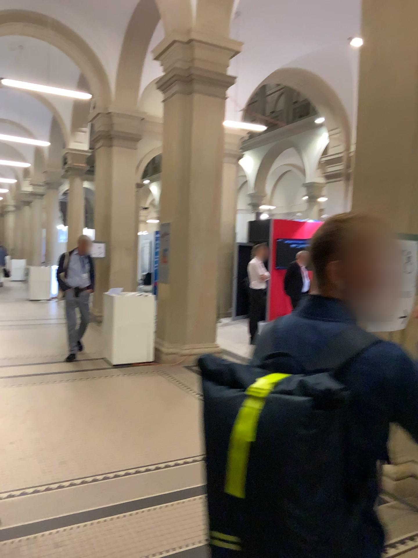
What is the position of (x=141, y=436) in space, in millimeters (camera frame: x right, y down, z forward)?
(-603, 1396, 4082)

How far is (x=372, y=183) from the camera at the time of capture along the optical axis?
137 inches

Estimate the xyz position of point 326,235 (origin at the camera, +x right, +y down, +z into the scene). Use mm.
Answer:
(297, -107, 1180)

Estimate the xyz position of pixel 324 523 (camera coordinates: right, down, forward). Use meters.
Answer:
(0.24, 0.50, 0.95)

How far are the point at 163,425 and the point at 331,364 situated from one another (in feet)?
11.6

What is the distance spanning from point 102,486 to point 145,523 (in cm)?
55

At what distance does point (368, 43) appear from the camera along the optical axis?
11.3ft

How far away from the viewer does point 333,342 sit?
43.4 inches

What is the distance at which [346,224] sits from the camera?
1163 millimetres

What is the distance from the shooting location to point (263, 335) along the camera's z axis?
1.25m

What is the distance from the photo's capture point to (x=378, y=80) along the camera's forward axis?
11.1 feet

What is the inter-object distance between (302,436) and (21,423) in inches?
156

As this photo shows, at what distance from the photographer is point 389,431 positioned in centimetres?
114

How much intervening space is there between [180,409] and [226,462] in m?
3.92

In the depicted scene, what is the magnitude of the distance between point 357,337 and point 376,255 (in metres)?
0.22

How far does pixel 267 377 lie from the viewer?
1.06m

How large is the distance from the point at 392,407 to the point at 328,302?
0.94 ft

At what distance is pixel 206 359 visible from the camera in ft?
3.85
